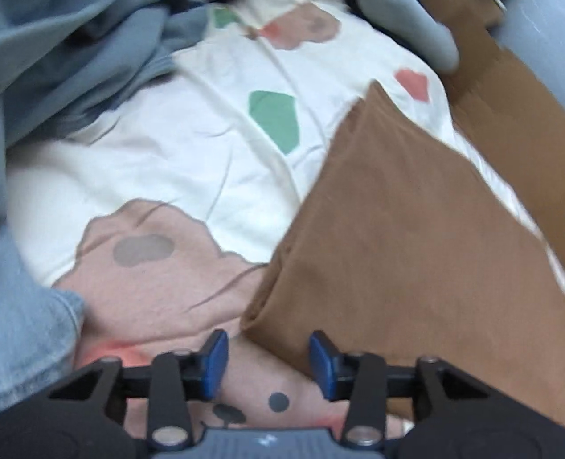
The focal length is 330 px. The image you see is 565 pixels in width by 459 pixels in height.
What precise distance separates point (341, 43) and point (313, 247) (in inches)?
12.81

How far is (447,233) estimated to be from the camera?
0.850 ft

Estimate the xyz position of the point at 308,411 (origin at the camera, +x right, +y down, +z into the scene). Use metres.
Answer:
(0.013, 0.084, 0.135)

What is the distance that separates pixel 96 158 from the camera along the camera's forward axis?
0.589ft

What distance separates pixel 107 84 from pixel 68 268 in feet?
0.433

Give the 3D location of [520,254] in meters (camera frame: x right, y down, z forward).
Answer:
(0.298, 0.024, 0.330)

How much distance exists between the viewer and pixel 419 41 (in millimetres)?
428

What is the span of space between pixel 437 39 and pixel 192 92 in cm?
42.6

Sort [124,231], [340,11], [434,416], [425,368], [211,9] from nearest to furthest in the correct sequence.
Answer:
[434,416]
[425,368]
[124,231]
[211,9]
[340,11]

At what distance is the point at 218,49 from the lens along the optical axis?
0.281 metres

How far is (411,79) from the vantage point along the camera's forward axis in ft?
1.283

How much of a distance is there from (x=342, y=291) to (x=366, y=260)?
1.20 inches

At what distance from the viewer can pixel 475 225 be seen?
0.299 meters

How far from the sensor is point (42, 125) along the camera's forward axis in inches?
6.50

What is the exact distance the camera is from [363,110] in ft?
0.958

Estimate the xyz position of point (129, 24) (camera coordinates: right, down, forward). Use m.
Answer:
(-0.124, -0.177, 0.216)

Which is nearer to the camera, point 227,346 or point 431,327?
point 227,346

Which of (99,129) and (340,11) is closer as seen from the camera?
(99,129)

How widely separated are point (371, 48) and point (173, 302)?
40.7 centimetres

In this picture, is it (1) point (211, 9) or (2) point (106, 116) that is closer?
(2) point (106, 116)

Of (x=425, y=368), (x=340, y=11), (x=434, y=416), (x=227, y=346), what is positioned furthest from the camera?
(x=340, y=11)

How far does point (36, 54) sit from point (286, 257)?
0.615 feet

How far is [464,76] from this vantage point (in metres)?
0.561
